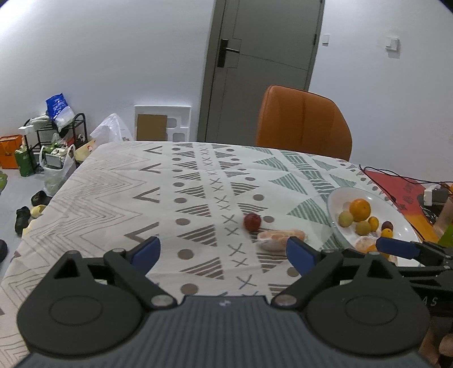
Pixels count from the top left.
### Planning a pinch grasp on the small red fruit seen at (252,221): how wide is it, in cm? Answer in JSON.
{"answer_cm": 2.3}

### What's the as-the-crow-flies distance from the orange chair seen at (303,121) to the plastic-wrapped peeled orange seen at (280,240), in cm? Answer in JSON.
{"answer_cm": 68.9}

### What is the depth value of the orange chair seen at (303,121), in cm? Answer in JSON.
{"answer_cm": 79.1}

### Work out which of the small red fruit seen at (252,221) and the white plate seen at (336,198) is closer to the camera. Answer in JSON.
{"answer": "small red fruit"}

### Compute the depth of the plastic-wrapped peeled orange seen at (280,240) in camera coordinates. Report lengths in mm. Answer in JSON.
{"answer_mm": 248}

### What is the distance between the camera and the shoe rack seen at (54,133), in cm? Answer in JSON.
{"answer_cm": 131.2}

